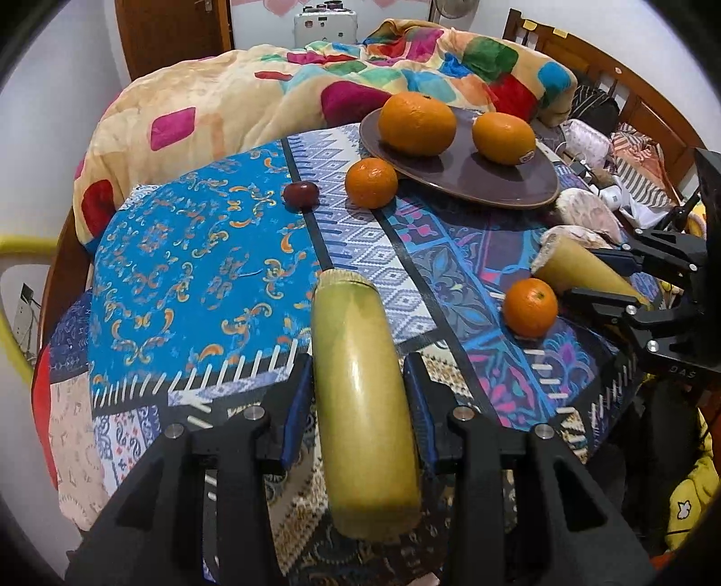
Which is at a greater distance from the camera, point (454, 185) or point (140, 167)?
point (140, 167)
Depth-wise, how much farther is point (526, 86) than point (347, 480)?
roughly 14 inches
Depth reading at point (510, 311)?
roughly 5 inches
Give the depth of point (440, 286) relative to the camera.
roughly 6 inches
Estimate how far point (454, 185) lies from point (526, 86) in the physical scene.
roughly 22 inches
